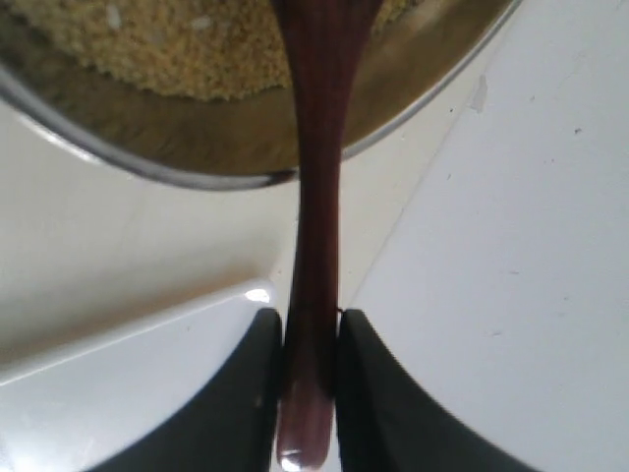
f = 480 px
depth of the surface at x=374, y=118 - 11.8 cm
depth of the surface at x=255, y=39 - 10.5 cm
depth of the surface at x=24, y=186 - 13.8 cm
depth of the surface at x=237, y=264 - 25.0 cm
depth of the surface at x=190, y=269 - 22.4 cm
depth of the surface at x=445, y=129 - 32.5 cm
